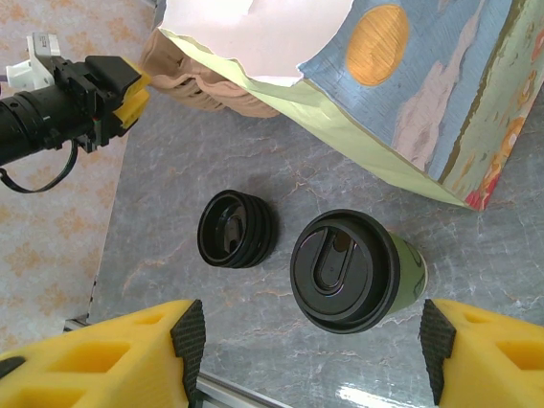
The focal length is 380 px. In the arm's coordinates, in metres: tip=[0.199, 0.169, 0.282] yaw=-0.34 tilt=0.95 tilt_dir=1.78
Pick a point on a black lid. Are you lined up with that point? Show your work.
Black lid: pixel (346, 268)
Spot straight below the gripper: (511, 301)
Gap right in the image ≈ -0.079 m
Gap up in the image ≈ 0.023 m
Image right, in the arm's axes = (cos(yaw), sin(yaw)) = (cos(-0.34), sin(-0.34)) = (0.943, -0.333)
Image up, in the arm's axes = (-sin(yaw), cos(yaw)) = (0.333, 0.943)
Move = gap right × image right + gap up × image up = -0.079 × (0.943, -0.333) + 0.023 × (0.333, 0.943) = (-0.067, 0.048) m
Target = tip + move = (0.199, 0.169) + (-0.067, 0.048) = (0.132, 0.217) m
Length of the move = √((-0.067)² + 0.048²) = 0.082 m
Lined up (within 0.02 m)? 0.082 ≥ 0.02, so no
